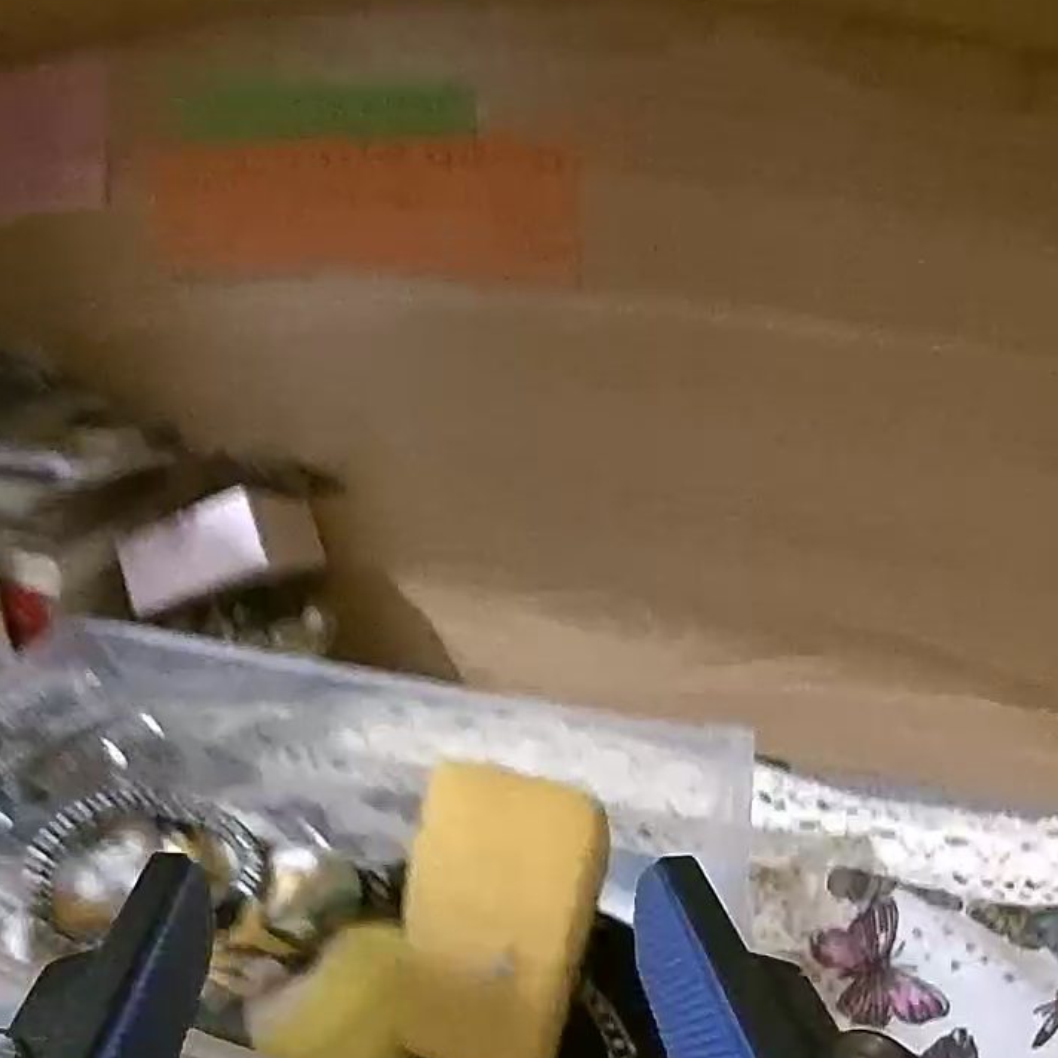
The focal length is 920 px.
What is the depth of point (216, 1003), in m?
0.199
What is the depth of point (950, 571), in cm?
36.2
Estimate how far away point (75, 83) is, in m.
0.382
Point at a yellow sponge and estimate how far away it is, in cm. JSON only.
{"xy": [513, 852], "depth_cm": 18.8}
